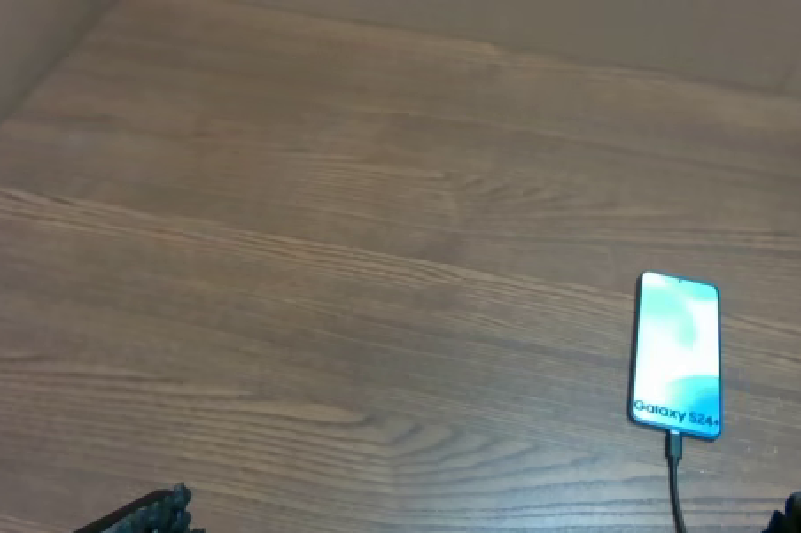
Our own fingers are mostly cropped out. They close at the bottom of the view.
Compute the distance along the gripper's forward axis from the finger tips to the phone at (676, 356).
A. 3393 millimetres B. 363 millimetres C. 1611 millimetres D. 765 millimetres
B
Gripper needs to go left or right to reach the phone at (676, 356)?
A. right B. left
A
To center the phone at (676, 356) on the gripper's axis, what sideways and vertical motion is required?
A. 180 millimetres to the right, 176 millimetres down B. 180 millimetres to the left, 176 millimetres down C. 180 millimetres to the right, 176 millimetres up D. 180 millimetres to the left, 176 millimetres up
A
